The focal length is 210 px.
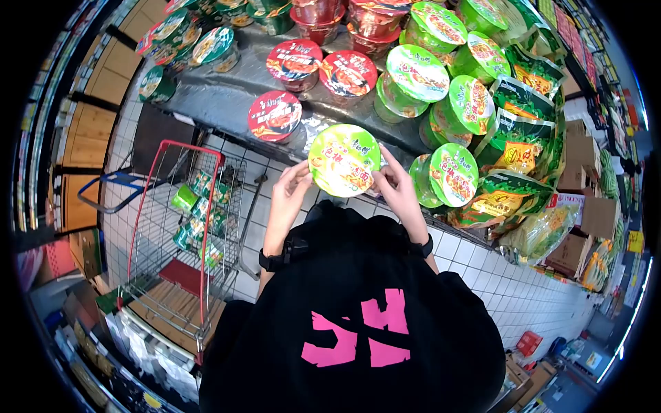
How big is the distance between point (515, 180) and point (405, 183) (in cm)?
28.5

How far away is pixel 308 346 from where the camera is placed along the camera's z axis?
0.199 metres

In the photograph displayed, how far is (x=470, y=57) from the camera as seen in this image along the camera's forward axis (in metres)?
0.305

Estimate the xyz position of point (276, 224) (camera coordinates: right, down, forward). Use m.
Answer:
(-0.096, 0.035, 0.338)

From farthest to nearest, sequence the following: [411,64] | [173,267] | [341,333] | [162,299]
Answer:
[173,267]
[162,299]
[411,64]
[341,333]

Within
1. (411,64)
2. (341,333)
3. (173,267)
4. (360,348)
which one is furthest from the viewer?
(173,267)

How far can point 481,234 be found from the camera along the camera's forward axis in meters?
0.628

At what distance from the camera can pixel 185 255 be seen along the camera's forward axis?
946 mm

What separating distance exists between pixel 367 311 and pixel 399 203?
7.27 inches

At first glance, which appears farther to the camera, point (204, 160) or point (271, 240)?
point (204, 160)

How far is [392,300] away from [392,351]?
2.88 inches

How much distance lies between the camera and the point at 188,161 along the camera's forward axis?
1.251 metres

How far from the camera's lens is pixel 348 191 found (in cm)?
40.0

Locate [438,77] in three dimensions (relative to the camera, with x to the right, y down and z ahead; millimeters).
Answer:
(203, -250, 329)

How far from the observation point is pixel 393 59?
32.5 cm

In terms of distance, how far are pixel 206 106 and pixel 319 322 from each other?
694 mm

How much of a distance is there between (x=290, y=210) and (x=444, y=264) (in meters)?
1.694

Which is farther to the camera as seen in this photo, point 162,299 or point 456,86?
point 162,299

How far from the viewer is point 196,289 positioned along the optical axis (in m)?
0.750

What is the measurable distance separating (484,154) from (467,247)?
1.480m

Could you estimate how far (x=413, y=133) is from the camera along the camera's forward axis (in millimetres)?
547

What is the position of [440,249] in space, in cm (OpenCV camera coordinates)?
(87.4, 38.1, 157.4)
